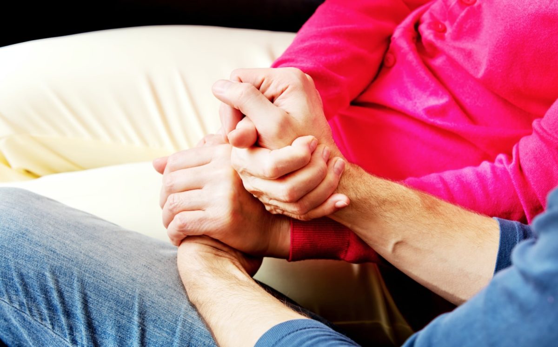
Comparing the red knit cuff at pixel <327, 242> with point <189, 117>, the object at greater depth is point <189, 117>.
From the red knit cuff at pixel <327, 242> to point <379, 41> it is 246 millimeters.
Point <552, 273> has a depth from the camera of 367 millimeters.
A straight line from point <552, 273> to point <189, 117> would be 505 millimeters long.
From the lens, point <184, 95> is about 793 millimeters away.
Relative to the camera, point <379, 41> sits at a depth of 754 millimeters.
